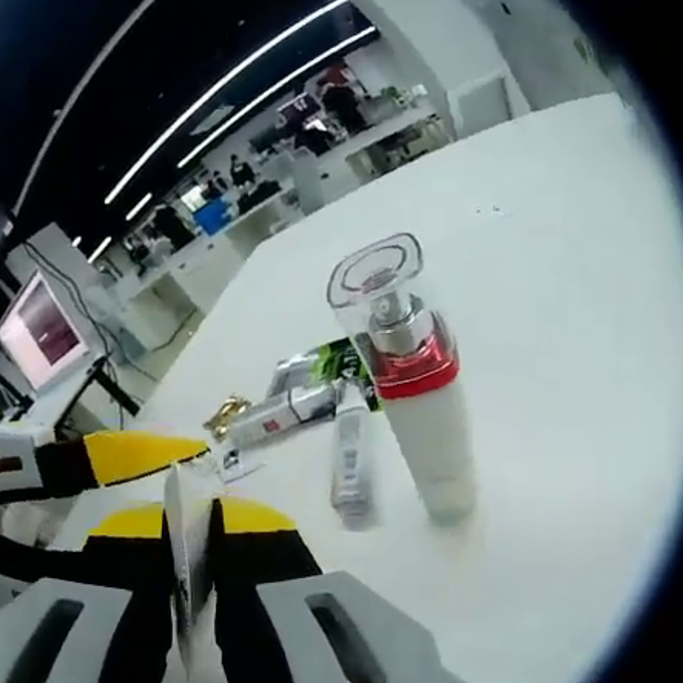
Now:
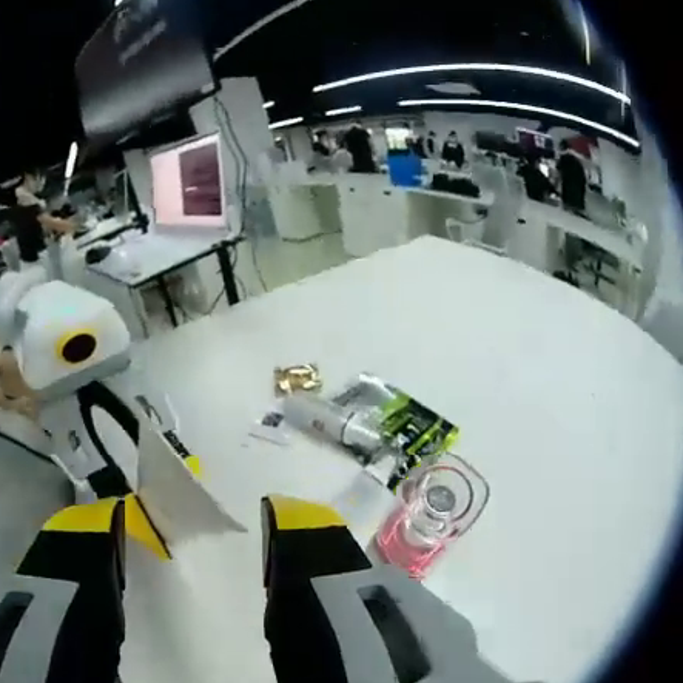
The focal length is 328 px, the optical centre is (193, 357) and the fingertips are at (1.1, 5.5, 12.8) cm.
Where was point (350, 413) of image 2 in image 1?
[288, 394]
